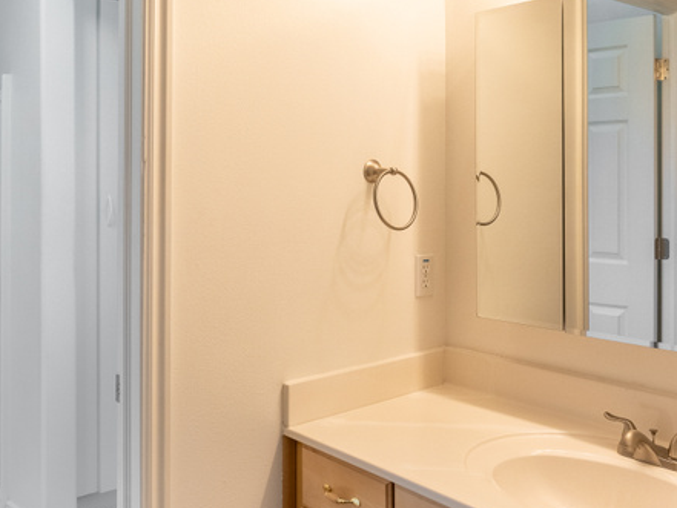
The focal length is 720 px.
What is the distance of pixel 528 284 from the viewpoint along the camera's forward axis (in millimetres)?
1676

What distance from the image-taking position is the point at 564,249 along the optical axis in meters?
1.60

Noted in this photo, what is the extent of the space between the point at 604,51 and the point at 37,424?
243cm

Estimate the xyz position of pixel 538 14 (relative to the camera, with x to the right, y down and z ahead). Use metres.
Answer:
(0.46, -0.55, 1.59)

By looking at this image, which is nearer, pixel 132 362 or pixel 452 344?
pixel 132 362

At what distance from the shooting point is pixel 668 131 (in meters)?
1.37

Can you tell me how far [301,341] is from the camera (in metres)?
1.63

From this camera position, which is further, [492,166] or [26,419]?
[26,419]

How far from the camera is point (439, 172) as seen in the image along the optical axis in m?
1.89

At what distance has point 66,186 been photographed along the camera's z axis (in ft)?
9.17

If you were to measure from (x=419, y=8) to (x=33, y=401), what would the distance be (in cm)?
211

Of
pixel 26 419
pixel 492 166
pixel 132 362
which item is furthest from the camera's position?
pixel 26 419

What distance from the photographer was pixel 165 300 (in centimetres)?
141

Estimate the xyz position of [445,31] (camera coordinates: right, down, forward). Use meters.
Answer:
(0.29, -0.59, 1.86)

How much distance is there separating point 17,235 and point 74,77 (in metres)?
0.67

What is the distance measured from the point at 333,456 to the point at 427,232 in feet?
2.11

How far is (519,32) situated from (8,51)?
86.0 inches

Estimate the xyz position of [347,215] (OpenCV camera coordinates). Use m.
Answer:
(0.02, -0.09, 1.69)

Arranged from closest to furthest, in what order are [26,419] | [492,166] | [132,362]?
[132,362]
[492,166]
[26,419]

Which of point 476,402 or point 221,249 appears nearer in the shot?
point 221,249

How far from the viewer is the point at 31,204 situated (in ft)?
9.33

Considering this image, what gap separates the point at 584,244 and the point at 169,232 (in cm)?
88

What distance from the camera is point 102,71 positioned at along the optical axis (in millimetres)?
2908
